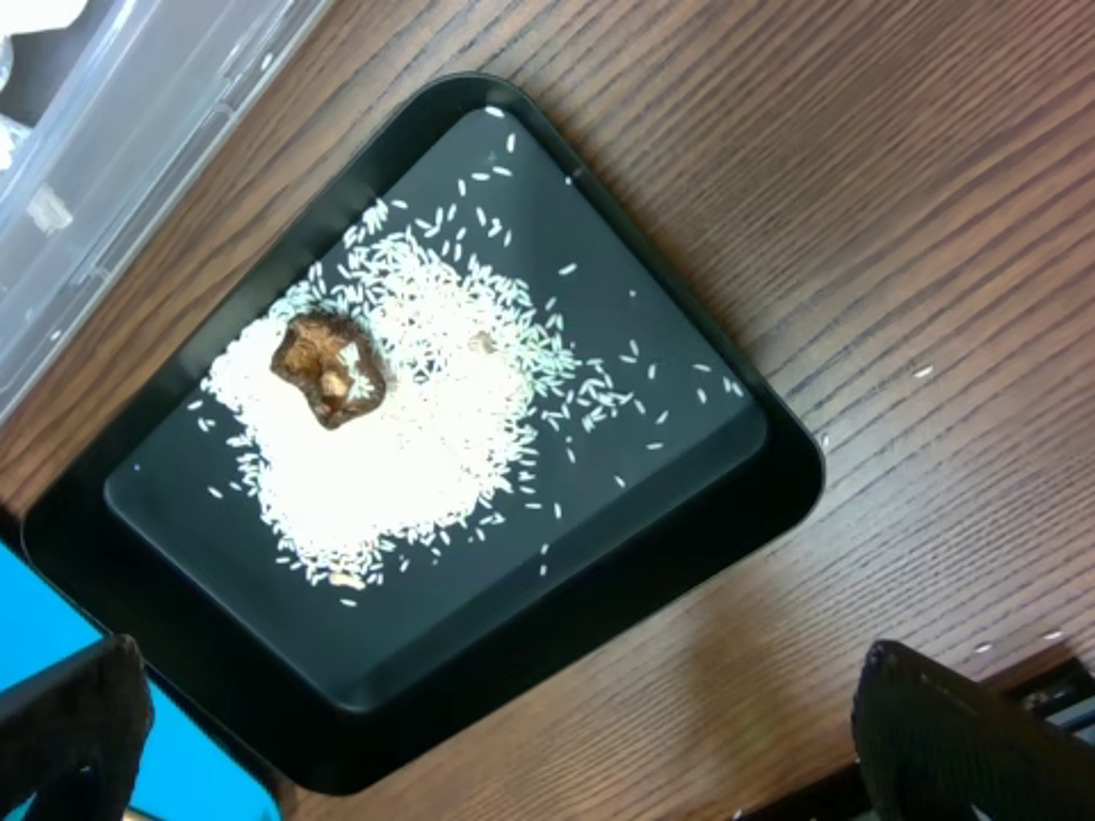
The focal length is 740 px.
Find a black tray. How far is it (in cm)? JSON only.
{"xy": [329, 685], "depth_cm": 36.0}
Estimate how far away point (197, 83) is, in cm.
24.2
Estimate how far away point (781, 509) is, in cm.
26.1
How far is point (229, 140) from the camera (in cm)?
26.6
